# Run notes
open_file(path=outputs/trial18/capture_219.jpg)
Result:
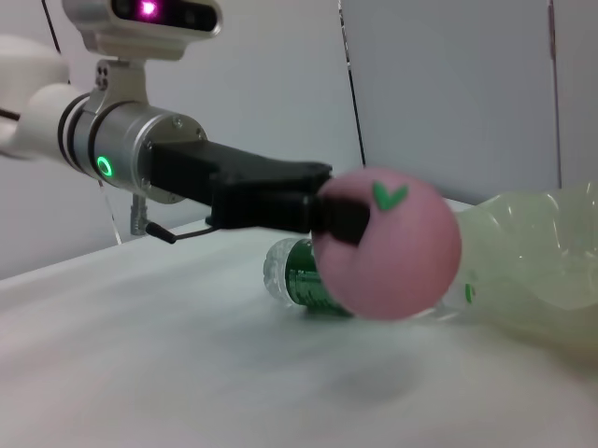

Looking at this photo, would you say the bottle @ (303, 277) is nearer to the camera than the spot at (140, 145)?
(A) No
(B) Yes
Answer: A
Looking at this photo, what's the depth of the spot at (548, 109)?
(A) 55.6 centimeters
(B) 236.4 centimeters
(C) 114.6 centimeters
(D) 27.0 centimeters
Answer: A
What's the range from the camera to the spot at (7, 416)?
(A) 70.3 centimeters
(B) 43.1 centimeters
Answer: B
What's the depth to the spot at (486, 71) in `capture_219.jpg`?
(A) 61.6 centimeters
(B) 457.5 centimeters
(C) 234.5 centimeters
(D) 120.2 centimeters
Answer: A
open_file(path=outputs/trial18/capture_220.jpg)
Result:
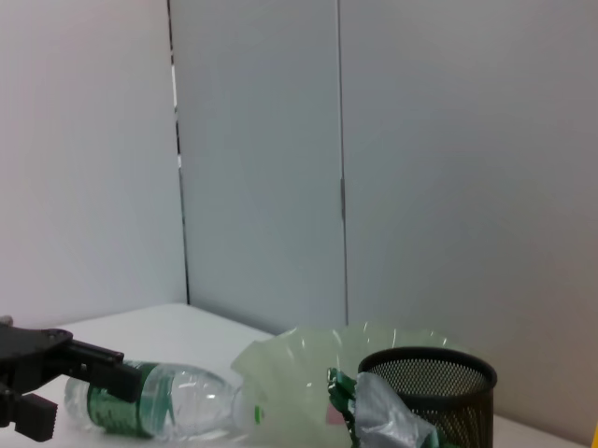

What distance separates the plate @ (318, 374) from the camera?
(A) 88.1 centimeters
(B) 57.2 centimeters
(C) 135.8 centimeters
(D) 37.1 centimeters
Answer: B
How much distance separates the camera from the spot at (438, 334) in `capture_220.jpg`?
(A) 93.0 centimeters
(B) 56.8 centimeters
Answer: B
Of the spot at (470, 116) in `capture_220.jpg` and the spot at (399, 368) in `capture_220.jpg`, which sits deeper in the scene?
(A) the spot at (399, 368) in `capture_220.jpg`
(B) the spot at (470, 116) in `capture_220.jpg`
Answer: B
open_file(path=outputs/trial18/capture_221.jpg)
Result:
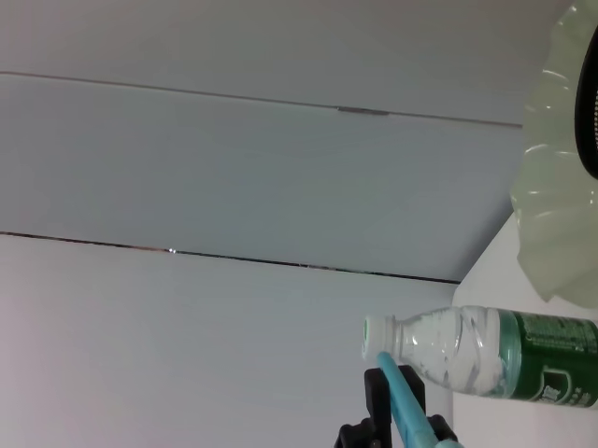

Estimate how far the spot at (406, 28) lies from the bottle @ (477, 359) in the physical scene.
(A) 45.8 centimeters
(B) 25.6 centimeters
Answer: B
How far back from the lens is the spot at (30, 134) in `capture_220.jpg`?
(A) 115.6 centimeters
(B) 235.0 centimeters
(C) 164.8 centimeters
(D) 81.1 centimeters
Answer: D
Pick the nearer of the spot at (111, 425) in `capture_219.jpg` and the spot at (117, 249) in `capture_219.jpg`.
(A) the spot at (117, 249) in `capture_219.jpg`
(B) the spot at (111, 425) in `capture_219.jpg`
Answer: B
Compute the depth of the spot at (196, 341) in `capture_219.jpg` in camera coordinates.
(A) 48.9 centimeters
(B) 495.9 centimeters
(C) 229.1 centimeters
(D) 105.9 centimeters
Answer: A
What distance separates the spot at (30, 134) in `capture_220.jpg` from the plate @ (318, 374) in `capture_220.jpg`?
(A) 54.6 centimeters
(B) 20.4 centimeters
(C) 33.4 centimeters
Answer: A
